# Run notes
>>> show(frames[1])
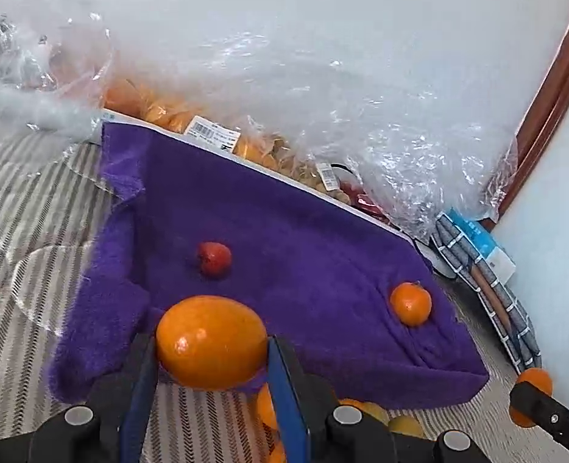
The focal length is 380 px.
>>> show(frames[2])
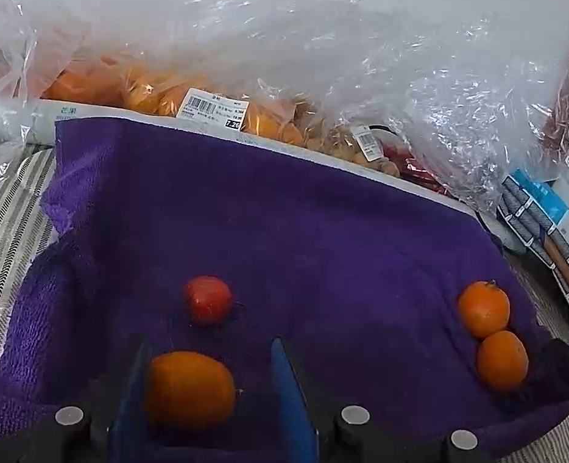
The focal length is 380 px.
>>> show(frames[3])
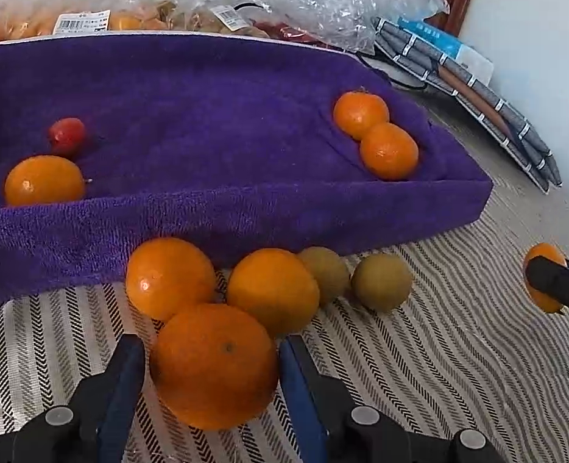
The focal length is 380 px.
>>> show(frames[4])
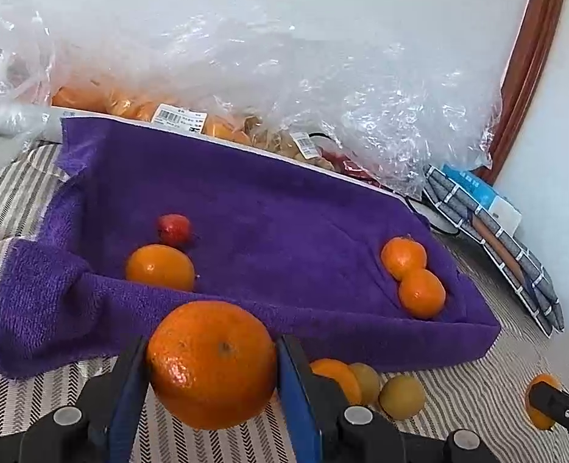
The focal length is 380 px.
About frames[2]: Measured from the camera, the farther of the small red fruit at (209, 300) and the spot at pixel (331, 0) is the spot at pixel (331, 0).
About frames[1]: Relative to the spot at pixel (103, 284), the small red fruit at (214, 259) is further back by 101 mm.
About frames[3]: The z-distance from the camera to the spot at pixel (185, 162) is 200 mm.
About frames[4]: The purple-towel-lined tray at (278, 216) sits 332 mm from the camera.
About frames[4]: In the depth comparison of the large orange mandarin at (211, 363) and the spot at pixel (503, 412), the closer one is the large orange mandarin at (211, 363).
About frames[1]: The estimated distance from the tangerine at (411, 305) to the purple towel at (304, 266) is 110 mm.
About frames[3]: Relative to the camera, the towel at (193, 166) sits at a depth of 199 mm.
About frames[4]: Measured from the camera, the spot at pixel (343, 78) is 482 mm away.
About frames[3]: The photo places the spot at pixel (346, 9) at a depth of 368 mm.
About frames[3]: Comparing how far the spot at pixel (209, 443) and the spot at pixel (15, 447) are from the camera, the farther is the spot at pixel (209, 443).
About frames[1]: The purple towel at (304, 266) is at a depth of 324 mm.
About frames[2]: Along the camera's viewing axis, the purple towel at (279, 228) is 246 mm out.
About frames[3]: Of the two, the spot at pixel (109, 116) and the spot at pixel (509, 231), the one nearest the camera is the spot at pixel (109, 116).
